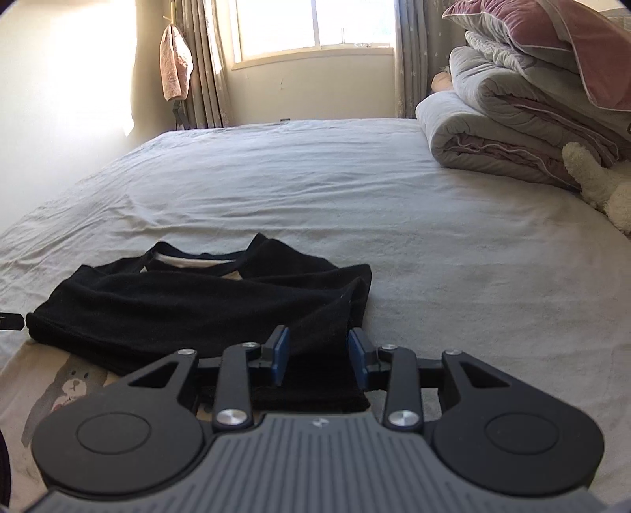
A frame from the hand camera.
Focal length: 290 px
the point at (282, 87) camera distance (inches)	83.8
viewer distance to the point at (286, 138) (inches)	35.4
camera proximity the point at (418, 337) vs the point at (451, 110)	point at (418, 337)
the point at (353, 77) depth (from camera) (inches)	78.5
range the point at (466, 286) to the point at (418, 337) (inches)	3.3
